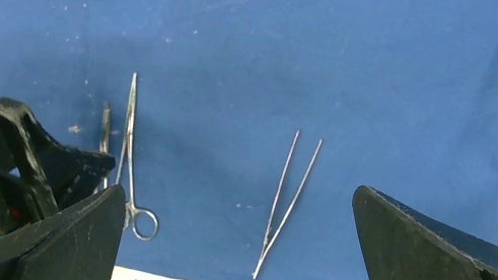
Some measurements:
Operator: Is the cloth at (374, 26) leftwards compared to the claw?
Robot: No
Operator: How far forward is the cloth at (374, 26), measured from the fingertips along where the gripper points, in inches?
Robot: 7.3 in
